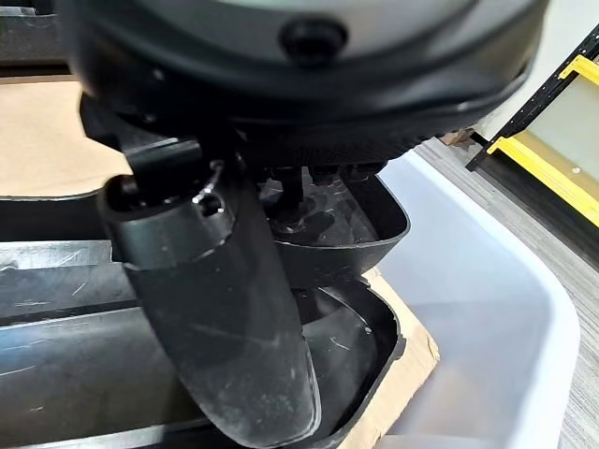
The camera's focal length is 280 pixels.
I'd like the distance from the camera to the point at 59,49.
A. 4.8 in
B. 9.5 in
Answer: B
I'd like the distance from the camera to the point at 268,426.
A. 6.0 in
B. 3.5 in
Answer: B
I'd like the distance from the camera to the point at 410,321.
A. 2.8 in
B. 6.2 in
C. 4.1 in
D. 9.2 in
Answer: D
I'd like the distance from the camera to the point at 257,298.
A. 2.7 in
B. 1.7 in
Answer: A
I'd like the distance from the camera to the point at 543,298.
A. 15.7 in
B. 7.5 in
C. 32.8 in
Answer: B
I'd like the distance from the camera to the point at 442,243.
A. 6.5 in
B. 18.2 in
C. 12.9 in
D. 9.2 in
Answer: D
